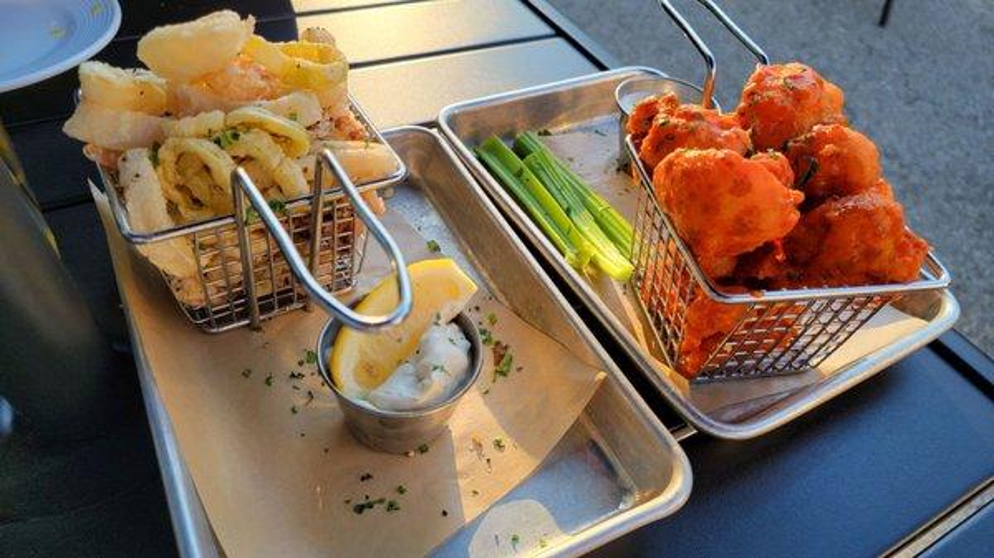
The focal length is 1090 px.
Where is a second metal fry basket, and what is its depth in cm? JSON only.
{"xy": [749, 313], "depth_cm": 40.3}
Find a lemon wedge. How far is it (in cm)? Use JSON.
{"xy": [405, 336], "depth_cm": 42.0}
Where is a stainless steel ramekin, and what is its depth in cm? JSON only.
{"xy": [400, 421], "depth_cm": 38.7}
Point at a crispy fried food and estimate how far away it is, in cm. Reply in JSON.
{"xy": [724, 202], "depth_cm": 39.9}
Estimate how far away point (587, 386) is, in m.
0.428
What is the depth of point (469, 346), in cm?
41.3
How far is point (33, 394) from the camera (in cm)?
39.1
